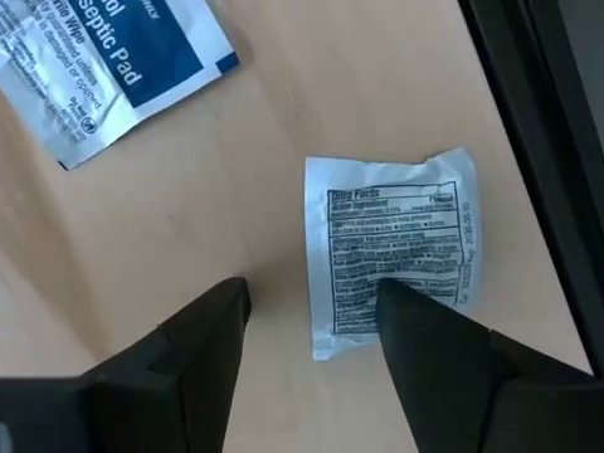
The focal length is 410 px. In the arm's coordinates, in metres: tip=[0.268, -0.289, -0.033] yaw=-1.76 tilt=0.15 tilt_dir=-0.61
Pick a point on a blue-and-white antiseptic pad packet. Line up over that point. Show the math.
Blue-and-white antiseptic pad packet: pixel (106, 58)
Spot straight below the gripper: (315, 300)
Offset right in the picture ~ -0.050 m
Offset up in the picture ~ 0.062 m
Picture right, in the arm's axes = (cos(yaw), sin(yaw)) = (cos(-1.76), sin(-1.76)) = (-0.188, -0.982)
Picture up, in the arm's axes = (-sin(yaw), cos(yaw)) = (0.982, -0.188)
Move = offset right * picture right + offset up * picture up = -0.050 * (-0.188, -0.982) + 0.062 * (0.982, -0.188) = (0.070, 0.037) m
New position = tip + move = (0.268, -0.289) + (0.070, 0.037) = (0.338, -0.252) m
Length of the move = sqrt(0.070**2 + 0.037**2) = 0.079 m
Lined up before the move (within 0.02 m)? 0.079 >= 0.02, so no
